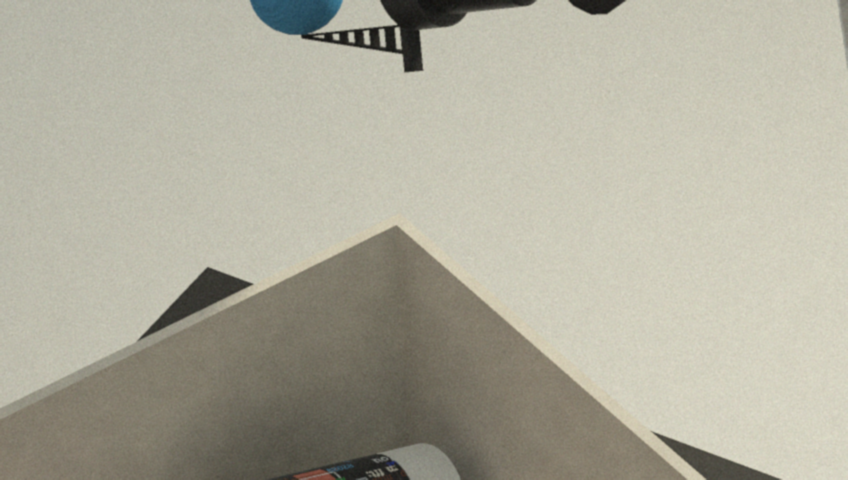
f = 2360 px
<question>Checking: how far is the spot at pixel (2, 423) from my camera right now?</question>
<answer>4.8 ft</answer>
<question>What is the true 3D distance from the spot at pixel (2, 423) to the spot at pixel (609, 365)?</question>
<answer>5.3 ft</answer>
<question>What's the distance to the spot at pixel (609, 365) from the camera position?</question>
<answer>9.8 ft</answer>
<question>I'm trying to tell which is farther from the camera, the spot at pixel (245, 364) or the spot at pixel (105, 67).</question>
<answer>the spot at pixel (105, 67)</answer>
<question>Tell me the distance from the viewpoint to the spot at pixel (169, 475).</question>
<answer>5.2 ft</answer>
<question>What's the distance to the spot at pixel (439, 462) from the camera position?</question>
<answer>5.3 ft</answer>
